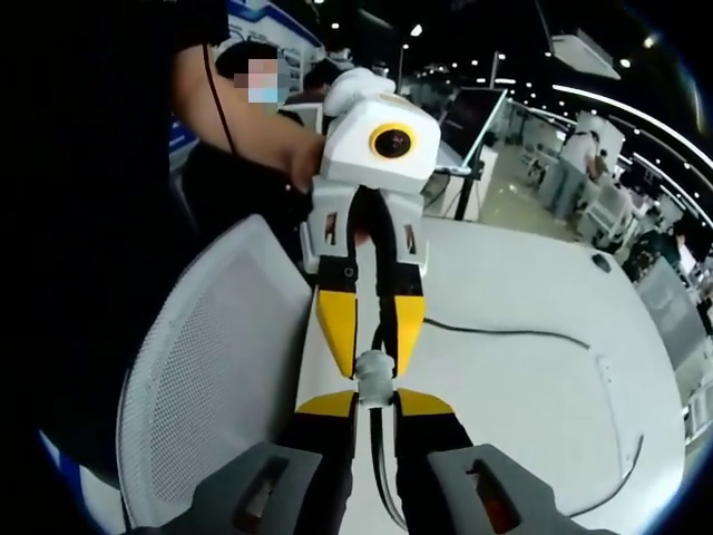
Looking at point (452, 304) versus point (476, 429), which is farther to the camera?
point (452, 304)

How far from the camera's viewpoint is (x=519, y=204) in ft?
8.738

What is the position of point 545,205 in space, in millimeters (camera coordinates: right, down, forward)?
(2682, -1076, 2688)

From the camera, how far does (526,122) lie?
3.440 meters

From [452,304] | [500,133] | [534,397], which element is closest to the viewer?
[534,397]

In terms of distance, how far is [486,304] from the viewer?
397mm

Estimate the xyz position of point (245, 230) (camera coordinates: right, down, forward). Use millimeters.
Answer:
(-160, -62, 277)

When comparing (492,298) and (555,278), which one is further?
(555,278)

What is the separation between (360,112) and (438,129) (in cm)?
4.9

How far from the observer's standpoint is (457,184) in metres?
1.836

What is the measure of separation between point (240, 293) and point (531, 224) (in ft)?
9.852

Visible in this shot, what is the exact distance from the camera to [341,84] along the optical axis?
11.1 centimetres

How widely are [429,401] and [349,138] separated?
0.476ft

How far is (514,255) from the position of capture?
0.517 metres

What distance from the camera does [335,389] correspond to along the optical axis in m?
0.278

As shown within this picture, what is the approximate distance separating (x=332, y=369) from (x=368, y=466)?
5.48 inches

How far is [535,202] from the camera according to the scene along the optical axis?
285.0 centimetres

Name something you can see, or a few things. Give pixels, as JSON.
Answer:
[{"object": "small whitish cable gland", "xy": [374, 378]}, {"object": "thin black cable", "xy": [379, 464]}]
